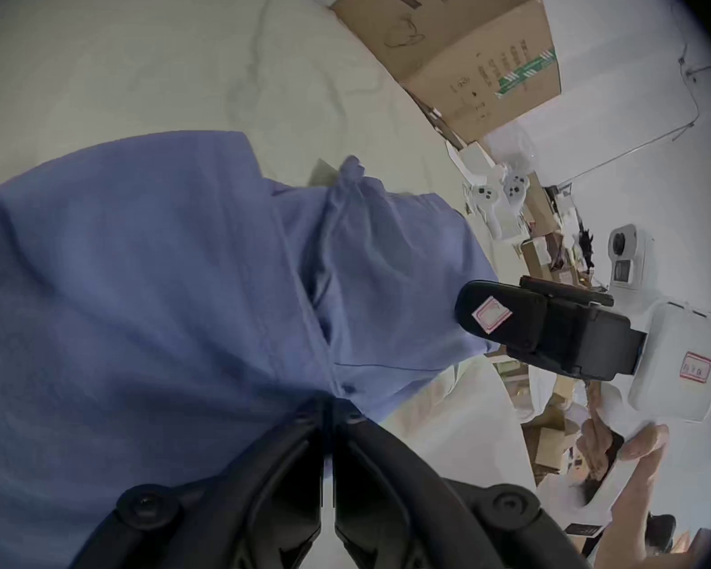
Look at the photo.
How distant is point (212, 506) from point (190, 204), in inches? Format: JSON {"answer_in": 5}
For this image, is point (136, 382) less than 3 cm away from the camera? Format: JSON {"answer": false}
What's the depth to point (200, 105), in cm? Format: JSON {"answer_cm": 12}
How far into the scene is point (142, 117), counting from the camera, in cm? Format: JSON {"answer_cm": 9}
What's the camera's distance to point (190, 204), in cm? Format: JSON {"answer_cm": 10}
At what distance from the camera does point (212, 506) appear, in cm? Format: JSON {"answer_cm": 4}
